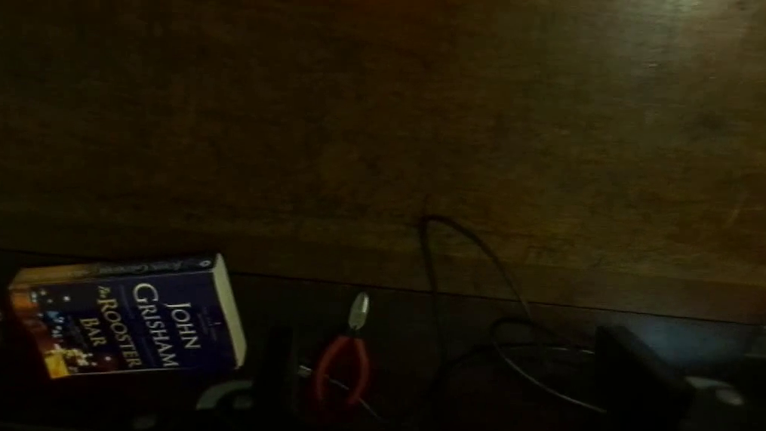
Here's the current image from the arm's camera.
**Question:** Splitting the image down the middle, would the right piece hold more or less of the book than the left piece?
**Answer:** less

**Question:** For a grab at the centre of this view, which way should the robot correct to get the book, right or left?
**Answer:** left

